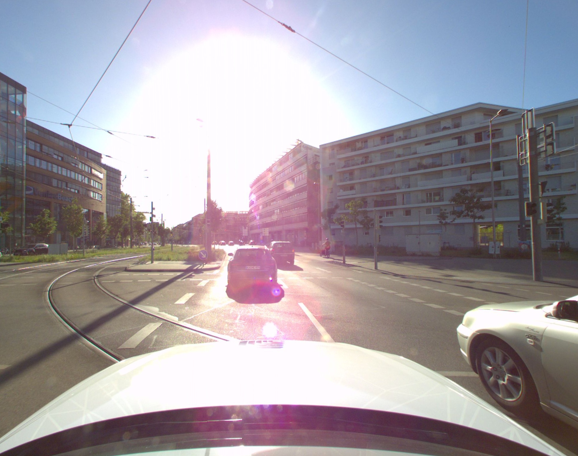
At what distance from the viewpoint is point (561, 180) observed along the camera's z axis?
40904mm

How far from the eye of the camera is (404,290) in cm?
954

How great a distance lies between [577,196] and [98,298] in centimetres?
5264

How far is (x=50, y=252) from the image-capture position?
26449mm

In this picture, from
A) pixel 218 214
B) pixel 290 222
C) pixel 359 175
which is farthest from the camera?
pixel 290 222

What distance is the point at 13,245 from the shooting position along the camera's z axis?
1701 inches

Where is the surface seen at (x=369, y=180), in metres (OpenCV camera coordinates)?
(14.54, -8.61, 54.90)

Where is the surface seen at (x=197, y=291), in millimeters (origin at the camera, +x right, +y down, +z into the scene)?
(-2871, 1961, 8613)

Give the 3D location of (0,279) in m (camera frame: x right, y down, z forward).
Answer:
(-13.35, 2.34, 11.72)

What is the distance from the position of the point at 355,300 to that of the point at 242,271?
3.72 meters

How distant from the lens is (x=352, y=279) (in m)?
12.9

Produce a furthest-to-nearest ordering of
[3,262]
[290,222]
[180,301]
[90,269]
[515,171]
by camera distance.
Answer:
[290,222] → [515,171] → [3,262] → [90,269] → [180,301]

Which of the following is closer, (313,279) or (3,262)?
(313,279)

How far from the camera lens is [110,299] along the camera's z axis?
7.08 metres

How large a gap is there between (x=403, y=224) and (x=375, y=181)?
9.13m

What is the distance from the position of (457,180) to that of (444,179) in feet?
7.32

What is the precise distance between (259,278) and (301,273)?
598cm

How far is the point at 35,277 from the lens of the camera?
12.7 metres

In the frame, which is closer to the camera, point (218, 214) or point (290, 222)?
point (218, 214)

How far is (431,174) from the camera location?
164ft

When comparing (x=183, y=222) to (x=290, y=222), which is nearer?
(x=183, y=222)

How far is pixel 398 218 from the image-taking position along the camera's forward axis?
52254 millimetres

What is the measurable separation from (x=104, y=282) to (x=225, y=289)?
537 centimetres
